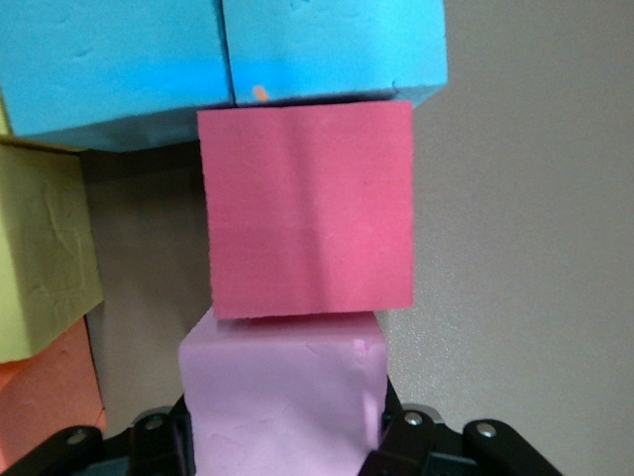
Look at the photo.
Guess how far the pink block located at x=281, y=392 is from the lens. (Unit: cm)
11.4 cm

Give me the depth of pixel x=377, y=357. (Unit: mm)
114 mm

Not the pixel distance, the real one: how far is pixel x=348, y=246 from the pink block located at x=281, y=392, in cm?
4.8 cm

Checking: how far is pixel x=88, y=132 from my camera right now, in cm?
11.7 cm

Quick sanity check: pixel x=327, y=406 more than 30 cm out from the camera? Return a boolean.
False

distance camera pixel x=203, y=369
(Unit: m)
0.113 m

